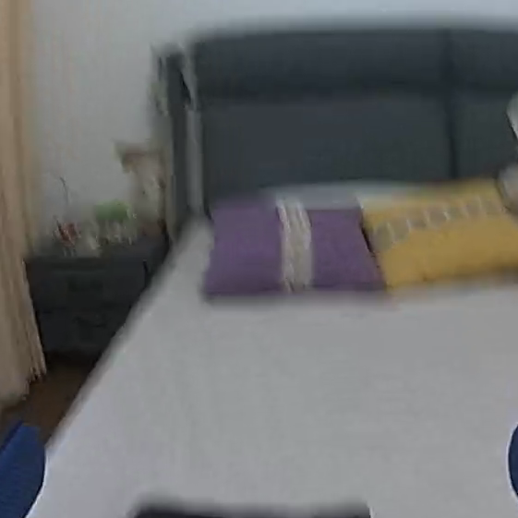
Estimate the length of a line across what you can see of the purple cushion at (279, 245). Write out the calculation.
Real size ≈ 40.3 cm
Opposite edges: (213, 248), (367, 243)
Size in pixels = √((367 − 213)² + (248 − 243)²) = 154 px
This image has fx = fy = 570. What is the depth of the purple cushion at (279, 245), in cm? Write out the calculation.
Distance = focal length × real size ÷ size in pixels = 570 × 40.3 ÷ 154 = 149.2 cm
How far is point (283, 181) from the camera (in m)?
2.190
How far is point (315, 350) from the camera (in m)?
1.067
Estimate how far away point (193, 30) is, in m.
2.215
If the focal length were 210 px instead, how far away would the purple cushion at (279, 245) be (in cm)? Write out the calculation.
Distance = focal length × real size ÷ size in pixels = 210 × 40.3 ÷ 154 = 55.0 cm
